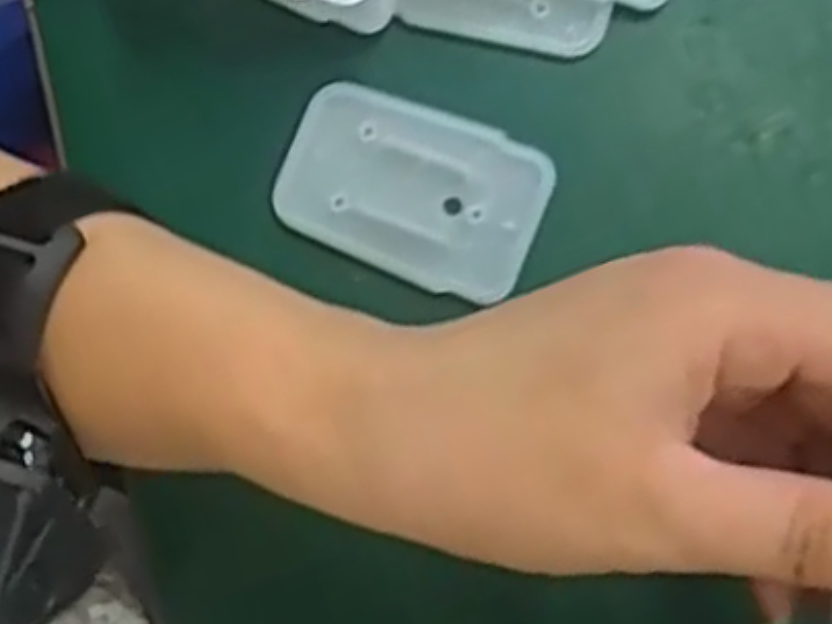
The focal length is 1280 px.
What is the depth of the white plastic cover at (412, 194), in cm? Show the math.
Endpoints: (291, 141), (534, 241)
Actual span ≈ 7.2 cm
Span in the image = √((534 - 291)² + (241 - 141)²) = 263 px
Distance from the camera = focal length × actual span / span in the image = 1280 × 7.2 / 263 = 35.0 cm
